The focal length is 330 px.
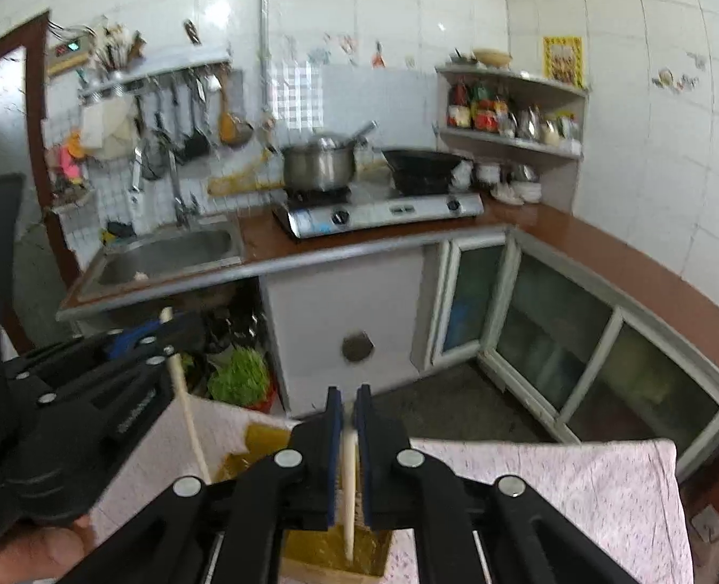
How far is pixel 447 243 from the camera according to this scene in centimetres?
106.5

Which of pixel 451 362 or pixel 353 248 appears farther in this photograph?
pixel 451 362

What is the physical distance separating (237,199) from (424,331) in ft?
3.037

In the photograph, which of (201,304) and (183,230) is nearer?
(201,304)

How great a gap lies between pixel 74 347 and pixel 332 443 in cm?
15.0

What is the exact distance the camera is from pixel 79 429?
65 millimetres

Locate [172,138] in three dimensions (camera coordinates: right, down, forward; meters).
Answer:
(-0.669, -0.570, 0.960)

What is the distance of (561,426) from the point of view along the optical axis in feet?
3.378

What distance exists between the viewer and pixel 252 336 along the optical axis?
124.6cm

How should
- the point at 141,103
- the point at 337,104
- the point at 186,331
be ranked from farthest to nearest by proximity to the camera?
the point at 337,104
the point at 141,103
the point at 186,331

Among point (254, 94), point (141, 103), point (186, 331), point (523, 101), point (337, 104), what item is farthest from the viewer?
point (523, 101)

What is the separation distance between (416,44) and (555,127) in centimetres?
75.7

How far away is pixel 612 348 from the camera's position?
2.684 feet

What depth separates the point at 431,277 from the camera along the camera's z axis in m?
1.162

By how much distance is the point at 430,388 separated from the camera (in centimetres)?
141.8

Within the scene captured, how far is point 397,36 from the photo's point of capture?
3.812 ft

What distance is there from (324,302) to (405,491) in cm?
97.1

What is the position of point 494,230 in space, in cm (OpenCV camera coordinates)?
(49.6, -23.0, 112.8)

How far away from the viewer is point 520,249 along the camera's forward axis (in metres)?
1.145

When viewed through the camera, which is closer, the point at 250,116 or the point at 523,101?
the point at 250,116

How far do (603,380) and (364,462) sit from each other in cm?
116.4

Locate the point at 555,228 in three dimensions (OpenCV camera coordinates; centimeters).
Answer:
(81.3, -27.0, 116.9)

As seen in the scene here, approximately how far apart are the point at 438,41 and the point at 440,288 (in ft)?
4.042
